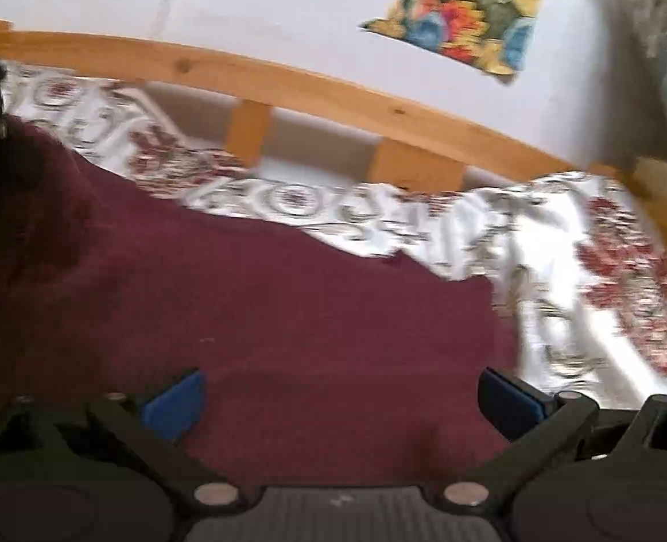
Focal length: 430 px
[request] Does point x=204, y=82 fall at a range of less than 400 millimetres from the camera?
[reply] no
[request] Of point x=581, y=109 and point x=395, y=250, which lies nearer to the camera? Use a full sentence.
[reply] In the comparison between point x=581, y=109 and point x=395, y=250, the closer to the camera is point x=395, y=250.
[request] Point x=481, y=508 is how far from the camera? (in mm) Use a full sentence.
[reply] Point x=481, y=508 lies at roughly 52 millimetres from the camera.
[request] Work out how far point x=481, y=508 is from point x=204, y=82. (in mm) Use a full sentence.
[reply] The vector from point x=481, y=508 to point x=204, y=82 has a length of 552 millimetres.
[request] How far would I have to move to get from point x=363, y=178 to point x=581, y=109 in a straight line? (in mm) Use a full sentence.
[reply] A straight line from point x=363, y=178 to point x=581, y=109 would be 367 millimetres long.
